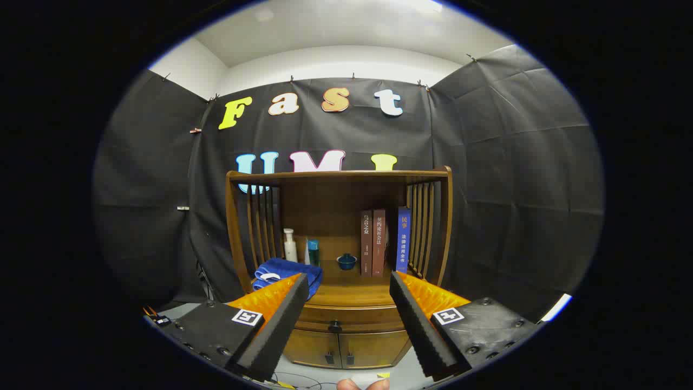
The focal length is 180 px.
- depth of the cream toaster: not found
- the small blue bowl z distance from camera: 61.5 centimeters
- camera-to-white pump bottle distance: 59.9 centimeters
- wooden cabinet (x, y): (338,228)
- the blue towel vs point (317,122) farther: point (317,122)
